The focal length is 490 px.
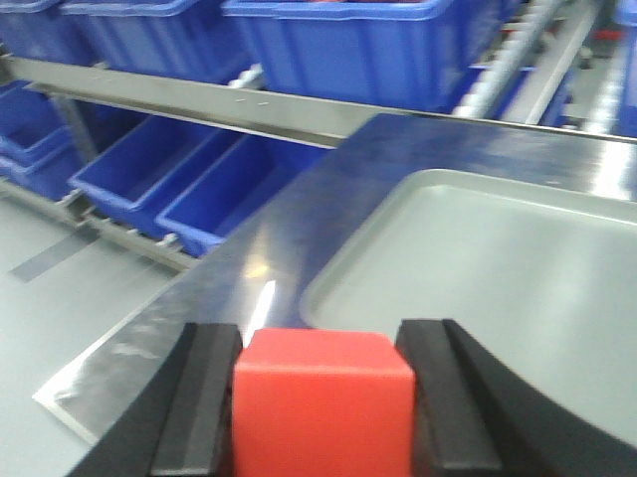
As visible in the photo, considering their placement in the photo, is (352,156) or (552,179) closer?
(552,179)

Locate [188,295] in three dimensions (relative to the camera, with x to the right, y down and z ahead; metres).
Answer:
(-0.123, 0.070, 0.466)

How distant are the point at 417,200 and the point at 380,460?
0.448 m

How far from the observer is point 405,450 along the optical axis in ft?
0.238

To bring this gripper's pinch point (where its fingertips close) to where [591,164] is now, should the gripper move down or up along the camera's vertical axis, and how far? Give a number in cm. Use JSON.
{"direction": "up", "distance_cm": 8.7}

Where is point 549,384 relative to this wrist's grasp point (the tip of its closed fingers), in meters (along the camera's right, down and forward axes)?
(0.153, 0.078, 0.211)

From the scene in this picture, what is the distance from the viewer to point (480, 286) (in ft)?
1.332

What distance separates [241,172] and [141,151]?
44.5cm

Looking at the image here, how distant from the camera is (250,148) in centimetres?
137.0

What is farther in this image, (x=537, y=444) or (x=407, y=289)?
(x=407, y=289)

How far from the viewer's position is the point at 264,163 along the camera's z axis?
57.21 inches

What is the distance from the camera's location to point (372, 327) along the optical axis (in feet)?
1.185

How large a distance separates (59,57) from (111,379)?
108.1 cm

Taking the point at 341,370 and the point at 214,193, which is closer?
the point at 341,370

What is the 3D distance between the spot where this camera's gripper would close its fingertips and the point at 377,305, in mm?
296

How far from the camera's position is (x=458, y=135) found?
1.963 feet

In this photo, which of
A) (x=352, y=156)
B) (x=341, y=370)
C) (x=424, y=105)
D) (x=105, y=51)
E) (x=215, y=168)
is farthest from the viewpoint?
(x=215, y=168)

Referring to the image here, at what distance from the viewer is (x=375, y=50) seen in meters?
0.676

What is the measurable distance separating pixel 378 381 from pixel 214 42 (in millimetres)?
929

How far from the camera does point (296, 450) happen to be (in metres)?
0.085

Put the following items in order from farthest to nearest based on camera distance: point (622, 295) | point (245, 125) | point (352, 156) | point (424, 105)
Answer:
1. point (245, 125)
2. point (424, 105)
3. point (352, 156)
4. point (622, 295)

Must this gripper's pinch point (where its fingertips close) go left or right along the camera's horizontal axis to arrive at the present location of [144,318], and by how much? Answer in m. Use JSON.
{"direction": "left", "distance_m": 0.157}

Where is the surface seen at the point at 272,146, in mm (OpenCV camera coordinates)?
(-135, -217, 1421)

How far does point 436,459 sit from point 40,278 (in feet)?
6.606

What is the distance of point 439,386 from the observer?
0.291 feet

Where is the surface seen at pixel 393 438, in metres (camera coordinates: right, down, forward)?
(0.011, 0.033, 0.076)

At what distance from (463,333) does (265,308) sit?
13.38 inches
